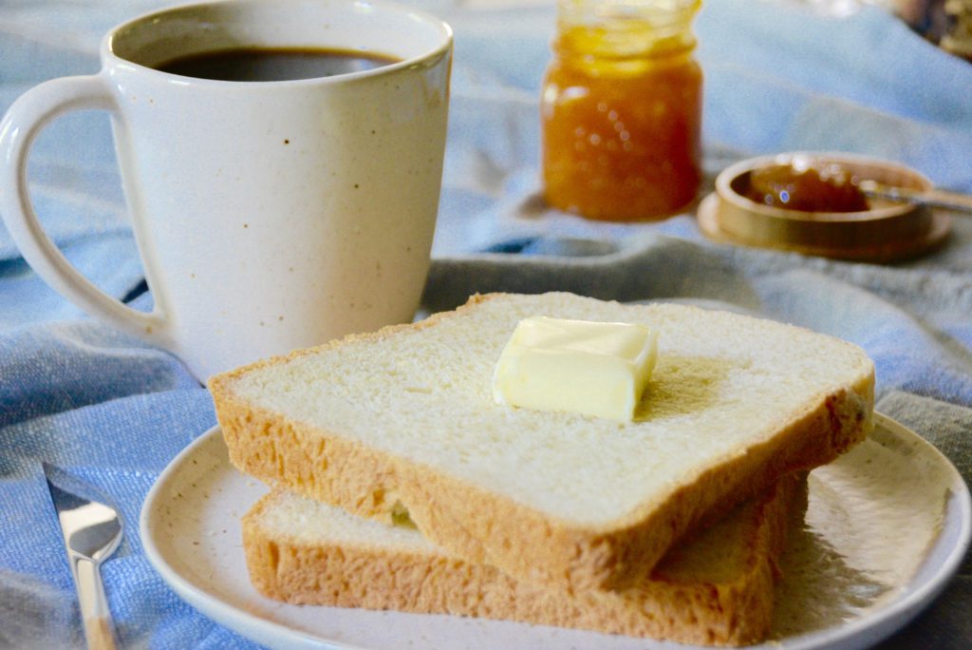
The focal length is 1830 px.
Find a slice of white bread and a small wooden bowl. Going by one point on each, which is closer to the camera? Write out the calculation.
Slice of white bread: at (550, 458), depth ≈ 36.7 cm
Small wooden bowl: at (826, 228), depth ≈ 56.9 cm
Compare the depths: 36.7 < 56.9
Closer to the camera: slice of white bread
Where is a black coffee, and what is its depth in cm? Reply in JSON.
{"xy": [273, 64], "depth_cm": 50.1}
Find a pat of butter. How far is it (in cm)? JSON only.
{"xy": [576, 367], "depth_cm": 38.0}
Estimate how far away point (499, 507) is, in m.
0.35
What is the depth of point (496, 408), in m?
0.39
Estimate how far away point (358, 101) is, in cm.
44.2
